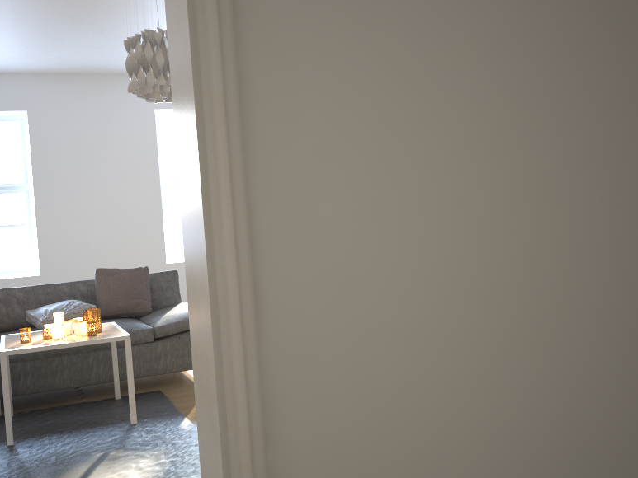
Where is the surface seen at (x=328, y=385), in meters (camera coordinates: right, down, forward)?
(0.01, 0.22, 1.09)

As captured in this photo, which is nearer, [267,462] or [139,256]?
[267,462]

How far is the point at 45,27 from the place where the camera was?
19.4ft

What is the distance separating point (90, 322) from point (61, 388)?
837 millimetres

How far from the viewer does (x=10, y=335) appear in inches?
176

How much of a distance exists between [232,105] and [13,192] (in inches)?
291

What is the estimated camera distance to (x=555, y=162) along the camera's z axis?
125 cm

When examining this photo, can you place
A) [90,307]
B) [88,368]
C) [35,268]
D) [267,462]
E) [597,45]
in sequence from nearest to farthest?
[267,462] < [597,45] < [88,368] < [90,307] < [35,268]

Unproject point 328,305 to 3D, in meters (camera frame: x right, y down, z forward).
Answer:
(0.01, 0.10, 1.09)

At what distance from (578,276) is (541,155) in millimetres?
223

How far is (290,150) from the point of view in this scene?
1.06 metres

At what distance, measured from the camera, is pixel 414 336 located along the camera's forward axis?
115 centimetres

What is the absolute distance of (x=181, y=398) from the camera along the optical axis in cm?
467

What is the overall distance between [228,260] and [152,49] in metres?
2.71

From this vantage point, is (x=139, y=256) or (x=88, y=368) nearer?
(x=88, y=368)

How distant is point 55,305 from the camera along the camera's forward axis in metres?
5.21

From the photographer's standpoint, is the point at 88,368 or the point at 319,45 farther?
the point at 88,368

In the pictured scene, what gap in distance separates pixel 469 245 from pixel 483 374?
0.21 meters

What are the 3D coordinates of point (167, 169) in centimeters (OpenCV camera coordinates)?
(-173, -80, 836)

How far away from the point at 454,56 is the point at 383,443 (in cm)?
62

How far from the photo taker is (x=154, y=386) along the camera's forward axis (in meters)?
5.06

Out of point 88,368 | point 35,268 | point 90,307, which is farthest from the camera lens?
point 35,268

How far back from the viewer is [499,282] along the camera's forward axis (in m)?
1.21
